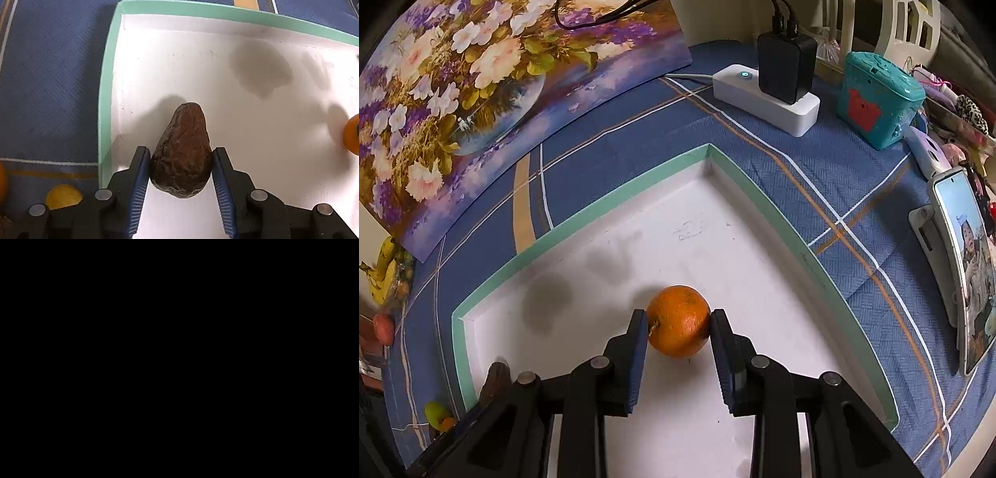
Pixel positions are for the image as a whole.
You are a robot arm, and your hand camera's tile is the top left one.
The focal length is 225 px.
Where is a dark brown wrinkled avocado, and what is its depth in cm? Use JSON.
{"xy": [180, 158], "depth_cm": 11.1}
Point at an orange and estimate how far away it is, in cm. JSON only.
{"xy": [351, 134], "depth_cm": 15.2}
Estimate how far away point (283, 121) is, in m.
0.158
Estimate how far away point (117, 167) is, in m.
0.127
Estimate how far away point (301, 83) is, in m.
0.174
